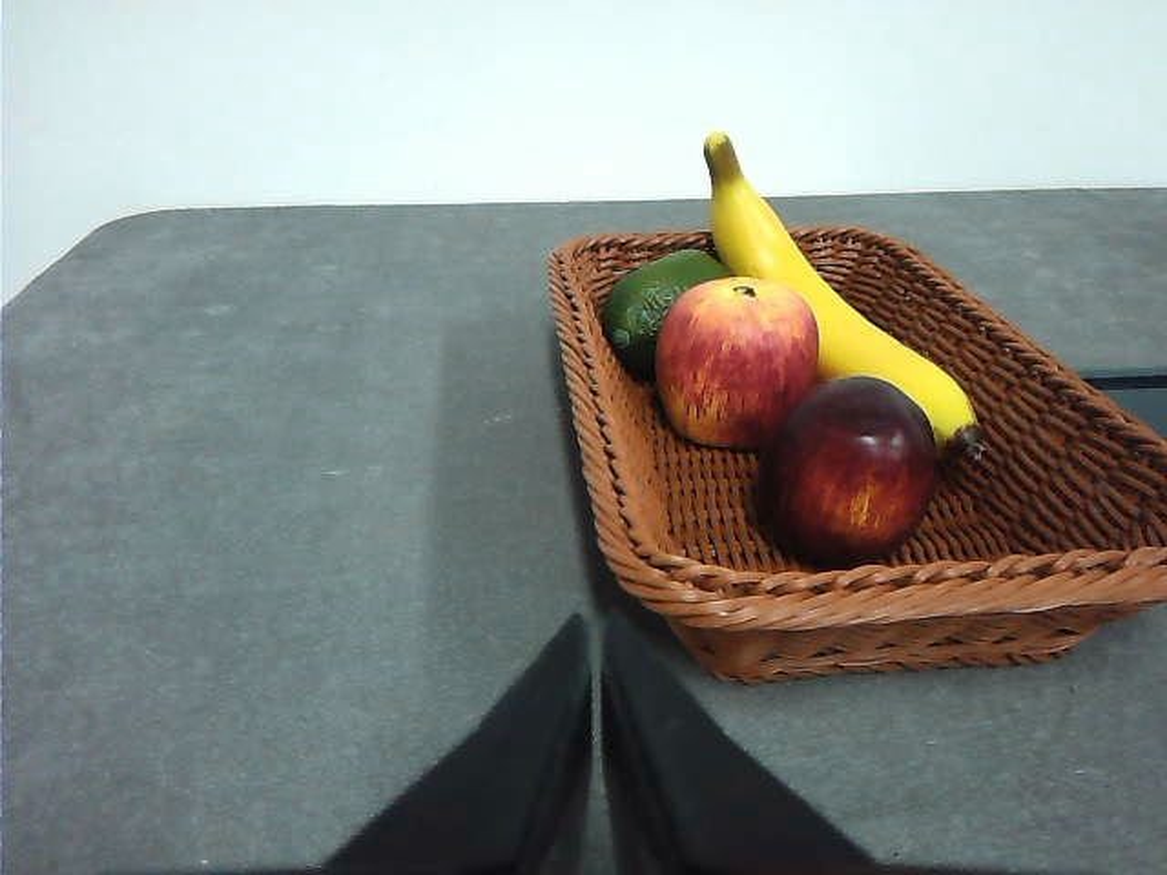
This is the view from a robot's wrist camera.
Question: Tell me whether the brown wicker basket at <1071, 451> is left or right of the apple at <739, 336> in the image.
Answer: right

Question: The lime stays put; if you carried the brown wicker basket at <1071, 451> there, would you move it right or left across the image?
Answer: left

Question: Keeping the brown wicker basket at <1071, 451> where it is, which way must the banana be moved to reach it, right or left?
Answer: right

